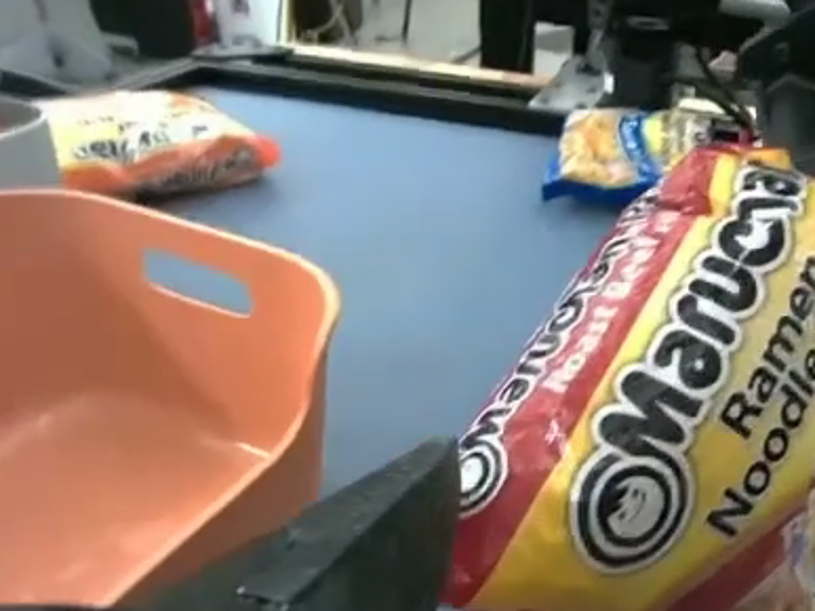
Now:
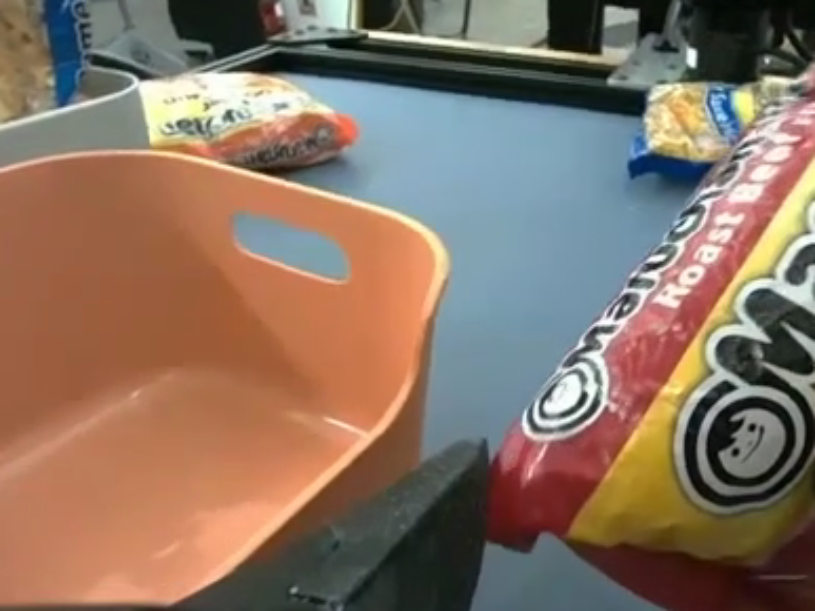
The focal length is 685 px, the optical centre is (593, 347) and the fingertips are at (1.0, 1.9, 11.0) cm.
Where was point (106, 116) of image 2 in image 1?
[12, 150]
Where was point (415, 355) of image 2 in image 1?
[310, 385]
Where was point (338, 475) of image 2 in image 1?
[238, 494]
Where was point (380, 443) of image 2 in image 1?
[278, 465]
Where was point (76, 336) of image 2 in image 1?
out of view
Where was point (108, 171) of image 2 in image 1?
[14, 210]
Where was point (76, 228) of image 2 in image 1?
out of view
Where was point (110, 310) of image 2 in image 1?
[18, 341]
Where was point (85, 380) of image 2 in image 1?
out of view
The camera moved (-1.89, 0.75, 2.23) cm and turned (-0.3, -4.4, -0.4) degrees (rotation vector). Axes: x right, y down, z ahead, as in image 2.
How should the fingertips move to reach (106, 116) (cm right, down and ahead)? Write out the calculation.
In image 1: (12, 150)
Lens distortion: small
With the camera's turn undone = (12, 150) rotated by (0.3, 4.4, 0.4) degrees = (98, 154)
Disparity in y = 154 − 116 = 38 px
Pixels from centre = 154 − 347 = -193 px
Depth = (focal length × move down − pixels from centre × move ahead) / disparity = (685 × 0.75 − (-193) × 2.23) / 38 = (513.75 − (-430.39)) / 38 = 944.14 / 38 = 24.8 cm
Right of the camera ≈ -17.9 cm
Down from the camera ≈ -8.5 cm
Offset = (right, down, depth) − fingertips = (-17.9, -8.5, 24.8) − (1.0, 1.9, 11.0) = (-18.9, -10.4, 13.8) cm
Between the fingers? no
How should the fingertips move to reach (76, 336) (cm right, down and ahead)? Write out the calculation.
In image 1: out of view, so can't triangulate
Estimated depth ≈ 21.4 cm
Right of the camera ≈ -16.4 cm
Down from the camera ≈ -0.4 cm
Offset = (right, down, depth) − fingertips = (-16.4, -0.4, 21.4) − (1.0, 1.9, 11.0) = (-17.4, -2.3, 10.4) cm
Between the fingers? no
